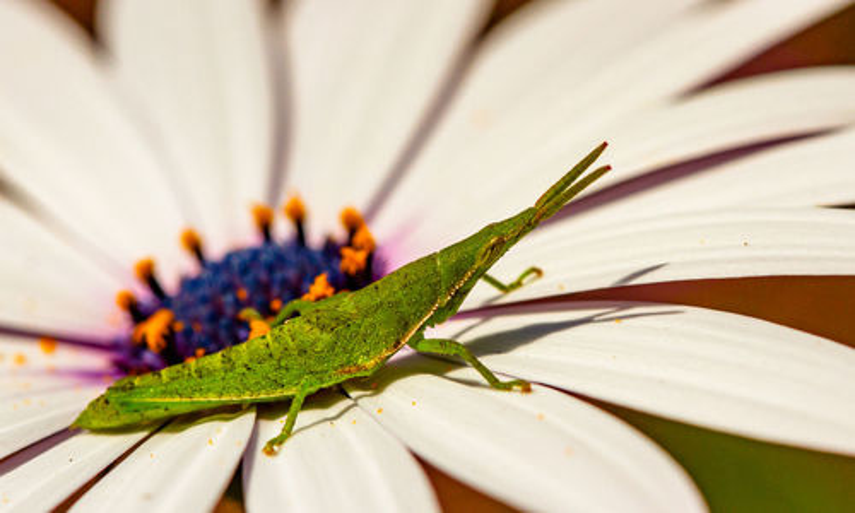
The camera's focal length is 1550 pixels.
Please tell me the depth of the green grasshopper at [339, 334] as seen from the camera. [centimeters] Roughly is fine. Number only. 6
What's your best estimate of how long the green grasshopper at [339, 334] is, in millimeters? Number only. 23
